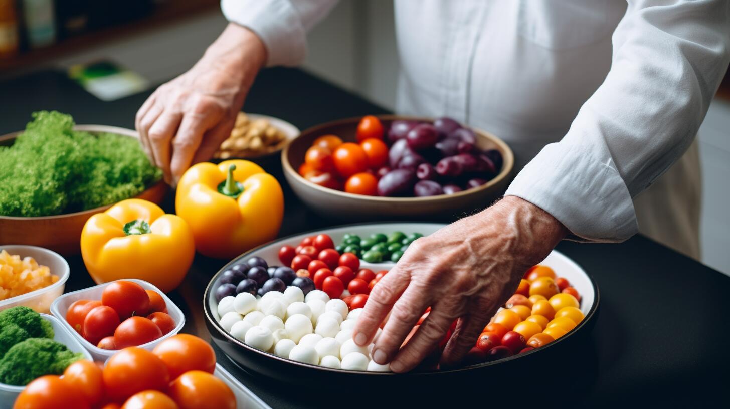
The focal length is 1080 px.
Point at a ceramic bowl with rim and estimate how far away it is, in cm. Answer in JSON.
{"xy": [390, 380], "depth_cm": 81.0}
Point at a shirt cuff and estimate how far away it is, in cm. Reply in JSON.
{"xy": [578, 192], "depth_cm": 86.3}
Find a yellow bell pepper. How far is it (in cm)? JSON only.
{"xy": [138, 245], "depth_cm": 94.8}
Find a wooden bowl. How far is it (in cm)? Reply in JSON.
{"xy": [379, 203], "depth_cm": 104.2}
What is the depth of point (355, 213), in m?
1.061
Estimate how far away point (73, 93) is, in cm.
146.3
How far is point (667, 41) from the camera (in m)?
0.909
